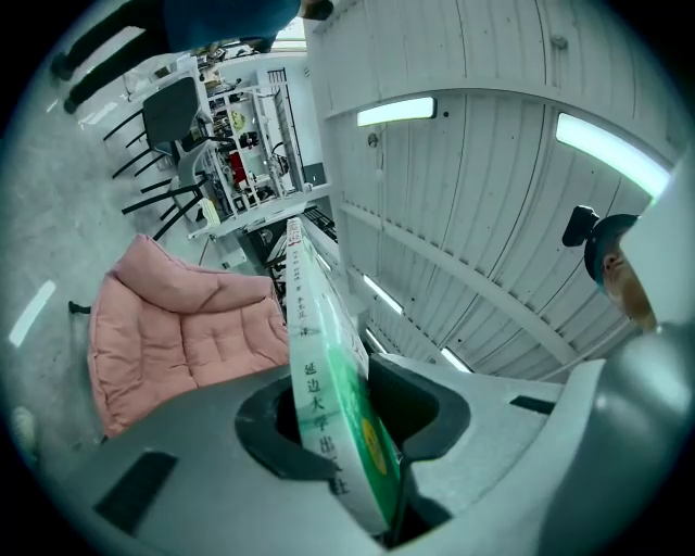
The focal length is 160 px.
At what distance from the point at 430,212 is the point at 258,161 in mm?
3025

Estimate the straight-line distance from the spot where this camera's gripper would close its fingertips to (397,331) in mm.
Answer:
4763

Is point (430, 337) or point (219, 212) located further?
point (430, 337)

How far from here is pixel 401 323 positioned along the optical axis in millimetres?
3971

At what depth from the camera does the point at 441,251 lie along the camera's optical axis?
2120mm

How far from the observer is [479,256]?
1.67 meters

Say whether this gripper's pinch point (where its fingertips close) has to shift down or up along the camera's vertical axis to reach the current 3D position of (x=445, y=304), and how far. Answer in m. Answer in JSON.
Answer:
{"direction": "down", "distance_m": 0.440}

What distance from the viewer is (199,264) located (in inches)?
65.67

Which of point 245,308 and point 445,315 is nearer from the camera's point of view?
point 245,308

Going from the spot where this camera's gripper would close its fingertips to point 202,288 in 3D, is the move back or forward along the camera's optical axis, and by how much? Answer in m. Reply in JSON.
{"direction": "forward", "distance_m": 0.447}

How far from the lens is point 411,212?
231.9 cm

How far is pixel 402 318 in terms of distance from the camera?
12.498 feet

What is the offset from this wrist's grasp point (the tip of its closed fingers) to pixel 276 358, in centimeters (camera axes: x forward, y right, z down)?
(59.3, -36.2, 35.1)

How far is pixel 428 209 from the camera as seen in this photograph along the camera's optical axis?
2.02m

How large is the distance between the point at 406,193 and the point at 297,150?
6.432 feet

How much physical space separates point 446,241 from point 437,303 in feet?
3.89

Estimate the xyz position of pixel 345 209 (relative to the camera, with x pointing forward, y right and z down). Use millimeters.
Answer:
(3674, -96, -1542)

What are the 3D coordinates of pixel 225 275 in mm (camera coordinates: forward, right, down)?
(679, -598, 1)

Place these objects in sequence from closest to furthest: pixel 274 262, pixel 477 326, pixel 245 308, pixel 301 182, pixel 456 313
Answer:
pixel 245 308 → pixel 477 326 → pixel 456 313 → pixel 301 182 → pixel 274 262

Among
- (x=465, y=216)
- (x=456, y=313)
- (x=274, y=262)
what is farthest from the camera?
(x=274, y=262)

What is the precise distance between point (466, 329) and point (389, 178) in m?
2.72

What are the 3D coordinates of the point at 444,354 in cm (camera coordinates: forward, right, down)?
(240.3, 160.3, 135.0)

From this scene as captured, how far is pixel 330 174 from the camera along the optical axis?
3.26 meters

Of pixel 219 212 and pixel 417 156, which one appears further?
pixel 219 212

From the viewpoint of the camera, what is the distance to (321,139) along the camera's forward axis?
272.3cm

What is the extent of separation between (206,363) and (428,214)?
2.59 metres

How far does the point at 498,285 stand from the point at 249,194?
4.00 meters
